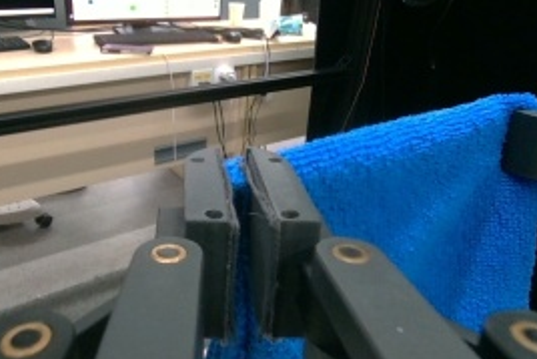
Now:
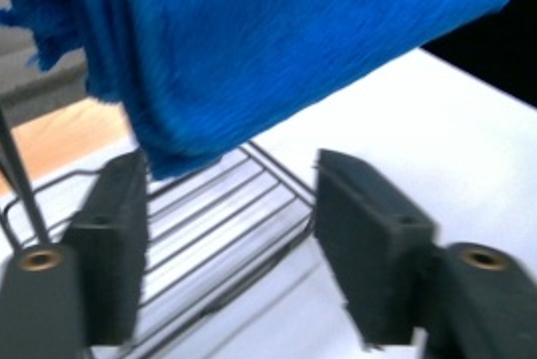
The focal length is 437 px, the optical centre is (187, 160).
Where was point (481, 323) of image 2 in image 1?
on the gripper
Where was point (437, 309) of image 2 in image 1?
on the gripper
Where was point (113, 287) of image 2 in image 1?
on the gripper
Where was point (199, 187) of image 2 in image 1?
out of view
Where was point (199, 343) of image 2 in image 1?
out of view
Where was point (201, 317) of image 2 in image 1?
out of view
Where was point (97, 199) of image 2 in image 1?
on the gripper
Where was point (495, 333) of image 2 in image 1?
on the gripper
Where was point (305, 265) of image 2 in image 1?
out of view
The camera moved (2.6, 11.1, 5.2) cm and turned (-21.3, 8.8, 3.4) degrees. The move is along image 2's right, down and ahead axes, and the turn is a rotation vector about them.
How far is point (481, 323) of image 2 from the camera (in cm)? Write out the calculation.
Same point in image 1: it moves with the camera, so can't triangulate
Estimated depth ≈ 5.3 cm
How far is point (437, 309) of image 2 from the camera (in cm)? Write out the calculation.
Same point in image 1: it moves with the camera, so can't triangulate
Estimated depth ≈ 6.8 cm
